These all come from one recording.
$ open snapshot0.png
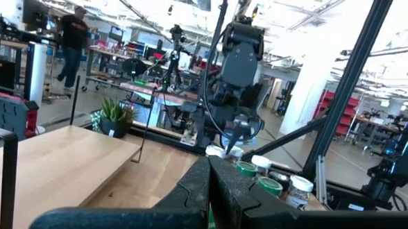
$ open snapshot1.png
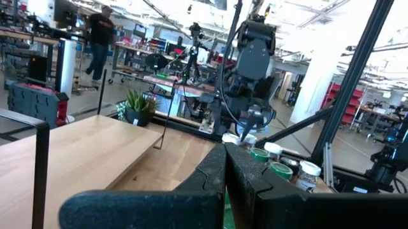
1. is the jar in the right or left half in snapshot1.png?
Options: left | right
right
